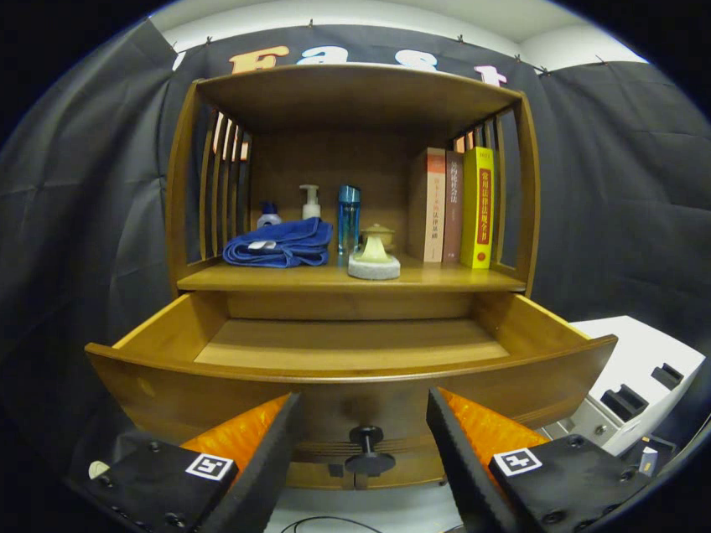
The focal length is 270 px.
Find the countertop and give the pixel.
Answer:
(454, 276)

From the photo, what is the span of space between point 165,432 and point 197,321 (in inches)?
8.86

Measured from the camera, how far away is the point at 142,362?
0.15 metres

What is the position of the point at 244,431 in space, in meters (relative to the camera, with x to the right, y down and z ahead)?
(-0.049, 0.081, 0.092)

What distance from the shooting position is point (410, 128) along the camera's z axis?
62.4cm

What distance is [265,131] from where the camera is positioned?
623 mm

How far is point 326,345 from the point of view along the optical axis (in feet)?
1.33

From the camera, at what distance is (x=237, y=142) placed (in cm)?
54.8

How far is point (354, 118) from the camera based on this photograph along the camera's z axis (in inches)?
22.45

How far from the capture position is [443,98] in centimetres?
42.0

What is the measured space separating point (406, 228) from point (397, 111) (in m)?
0.35

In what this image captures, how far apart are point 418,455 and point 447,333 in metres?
0.30

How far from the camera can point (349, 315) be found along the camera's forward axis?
0.49 m

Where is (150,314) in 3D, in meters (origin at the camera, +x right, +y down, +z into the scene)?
(-0.829, 0.199, 0.865)

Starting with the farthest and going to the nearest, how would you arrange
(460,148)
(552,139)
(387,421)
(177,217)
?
(552,139) > (460,148) > (177,217) > (387,421)

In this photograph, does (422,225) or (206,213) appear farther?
(422,225)

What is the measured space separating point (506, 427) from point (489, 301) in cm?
40.2

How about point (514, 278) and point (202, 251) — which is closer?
point (514, 278)
